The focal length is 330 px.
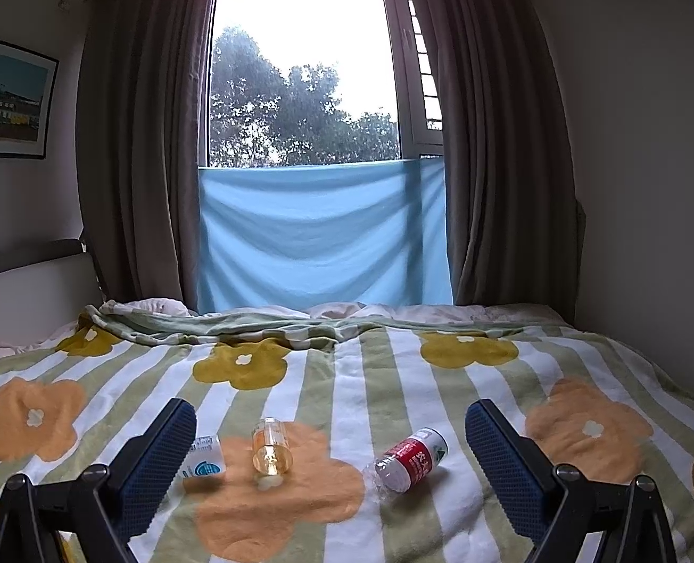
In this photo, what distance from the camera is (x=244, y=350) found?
2.587 ft

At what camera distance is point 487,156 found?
2.977 ft

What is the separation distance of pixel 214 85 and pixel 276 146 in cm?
38.8

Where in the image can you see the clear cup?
[271, 451]

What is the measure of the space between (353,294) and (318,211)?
0.331 m

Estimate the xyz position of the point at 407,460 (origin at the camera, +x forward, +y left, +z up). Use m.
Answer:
(0.358, -0.078, -0.221)

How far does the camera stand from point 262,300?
1.209 metres

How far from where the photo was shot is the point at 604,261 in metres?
0.912

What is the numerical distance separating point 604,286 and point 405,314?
771 millimetres

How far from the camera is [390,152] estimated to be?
1.123m

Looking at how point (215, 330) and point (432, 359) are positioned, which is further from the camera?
point (215, 330)

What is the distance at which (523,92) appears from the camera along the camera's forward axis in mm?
889

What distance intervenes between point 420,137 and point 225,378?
983mm

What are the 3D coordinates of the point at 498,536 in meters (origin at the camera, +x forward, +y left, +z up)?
(0.271, -0.189, -0.298)

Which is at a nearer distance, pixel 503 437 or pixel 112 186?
pixel 503 437

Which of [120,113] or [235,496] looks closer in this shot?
[235,496]

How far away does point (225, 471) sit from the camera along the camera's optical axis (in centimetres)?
40.0

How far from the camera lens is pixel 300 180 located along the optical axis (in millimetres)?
1130
